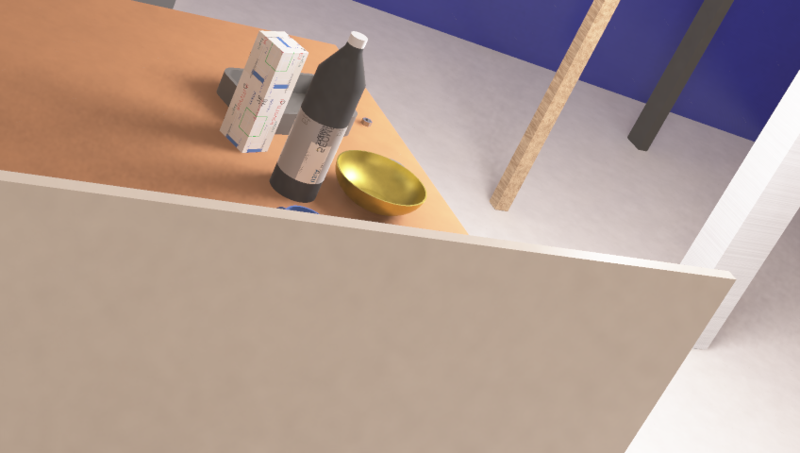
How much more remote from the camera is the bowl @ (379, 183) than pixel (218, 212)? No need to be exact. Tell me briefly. Estimated 1.0 m.
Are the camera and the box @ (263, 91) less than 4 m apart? yes
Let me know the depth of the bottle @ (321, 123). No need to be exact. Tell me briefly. Roughly 2.2 m from the viewpoint.
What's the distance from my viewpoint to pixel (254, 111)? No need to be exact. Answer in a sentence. It's about 2.3 m away.
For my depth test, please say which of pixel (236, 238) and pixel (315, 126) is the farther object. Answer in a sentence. Pixel (315, 126) is the farther one.
